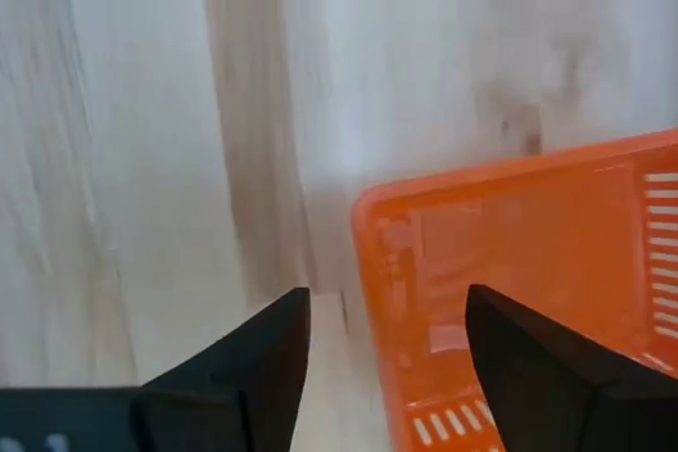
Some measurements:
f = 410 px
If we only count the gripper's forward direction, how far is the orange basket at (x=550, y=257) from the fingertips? about 2.7in
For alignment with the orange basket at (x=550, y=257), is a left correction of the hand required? no
